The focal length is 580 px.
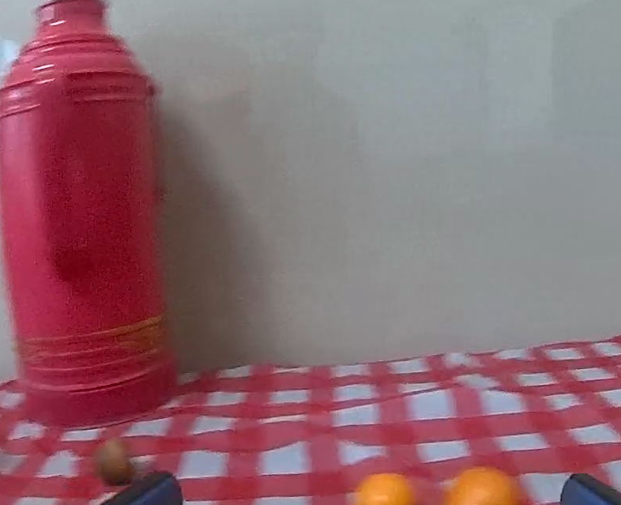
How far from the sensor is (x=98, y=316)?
0.451 m

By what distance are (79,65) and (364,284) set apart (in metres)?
0.344

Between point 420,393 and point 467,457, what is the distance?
0.291 ft

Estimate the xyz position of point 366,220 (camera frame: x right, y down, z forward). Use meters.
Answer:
(0.055, -0.032, 0.588)

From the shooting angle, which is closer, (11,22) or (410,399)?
(410,399)

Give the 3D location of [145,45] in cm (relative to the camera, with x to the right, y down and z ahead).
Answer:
(-17.3, -21.8, 57.1)

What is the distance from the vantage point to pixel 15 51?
571mm

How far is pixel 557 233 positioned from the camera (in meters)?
0.586

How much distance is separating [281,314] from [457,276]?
184mm

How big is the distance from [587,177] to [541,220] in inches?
2.87

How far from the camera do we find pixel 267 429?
1.381ft

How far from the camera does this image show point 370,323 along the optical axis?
23.50 inches

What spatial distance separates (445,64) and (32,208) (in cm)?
41.0

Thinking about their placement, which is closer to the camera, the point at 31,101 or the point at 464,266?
the point at 31,101

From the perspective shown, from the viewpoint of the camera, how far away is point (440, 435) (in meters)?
0.397

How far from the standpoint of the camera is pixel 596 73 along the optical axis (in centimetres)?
56.8

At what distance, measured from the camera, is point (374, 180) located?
0.584 metres

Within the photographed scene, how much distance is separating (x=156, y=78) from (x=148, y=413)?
0.330 metres

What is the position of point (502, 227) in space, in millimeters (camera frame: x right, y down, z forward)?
(196, -29, 586)

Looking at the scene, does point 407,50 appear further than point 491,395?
Yes

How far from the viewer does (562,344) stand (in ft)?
1.936
